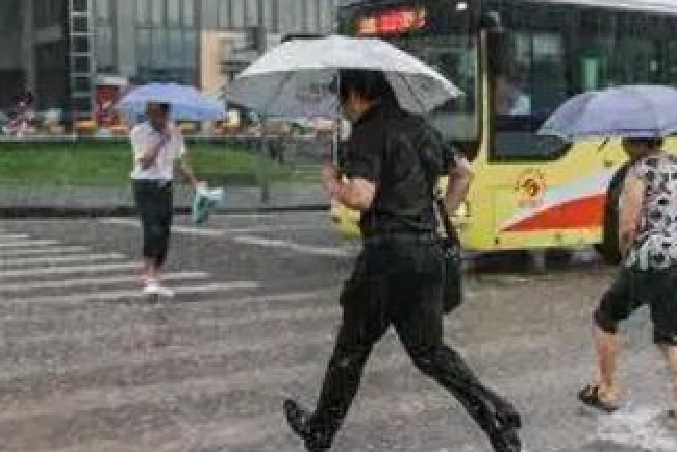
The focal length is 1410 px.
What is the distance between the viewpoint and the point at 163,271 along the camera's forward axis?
15.1m

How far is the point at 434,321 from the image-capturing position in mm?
6302

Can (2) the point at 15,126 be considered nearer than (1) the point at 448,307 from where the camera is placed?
No

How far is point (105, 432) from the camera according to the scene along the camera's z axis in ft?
24.8

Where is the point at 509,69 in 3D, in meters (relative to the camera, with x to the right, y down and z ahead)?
(1.75, -1.60, 14.34)

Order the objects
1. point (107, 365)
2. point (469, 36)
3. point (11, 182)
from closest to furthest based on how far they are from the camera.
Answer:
1. point (107, 365)
2. point (469, 36)
3. point (11, 182)

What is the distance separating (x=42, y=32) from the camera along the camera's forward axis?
216ft

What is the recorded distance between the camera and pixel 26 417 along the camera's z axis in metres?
7.94

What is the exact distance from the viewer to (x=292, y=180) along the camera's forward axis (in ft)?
105

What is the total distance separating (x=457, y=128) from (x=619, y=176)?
6651mm

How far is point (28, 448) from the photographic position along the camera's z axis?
23.7 ft

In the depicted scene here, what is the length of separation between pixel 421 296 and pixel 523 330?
488cm

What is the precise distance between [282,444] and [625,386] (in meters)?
2.67

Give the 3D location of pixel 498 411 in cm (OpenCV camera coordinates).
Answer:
(72, 83, 631)

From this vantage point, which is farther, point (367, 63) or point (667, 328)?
point (667, 328)

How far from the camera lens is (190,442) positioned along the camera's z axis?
7317mm

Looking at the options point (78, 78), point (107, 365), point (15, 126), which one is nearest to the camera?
point (107, 365)

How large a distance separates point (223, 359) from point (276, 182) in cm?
2114

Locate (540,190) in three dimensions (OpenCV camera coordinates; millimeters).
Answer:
(2111, -370, 14638)

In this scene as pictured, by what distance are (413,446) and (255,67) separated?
2095 millimetres

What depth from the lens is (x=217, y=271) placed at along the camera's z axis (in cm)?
1514

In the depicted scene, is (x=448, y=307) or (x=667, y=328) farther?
(x=667, y=328)

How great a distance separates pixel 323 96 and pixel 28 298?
240 inches
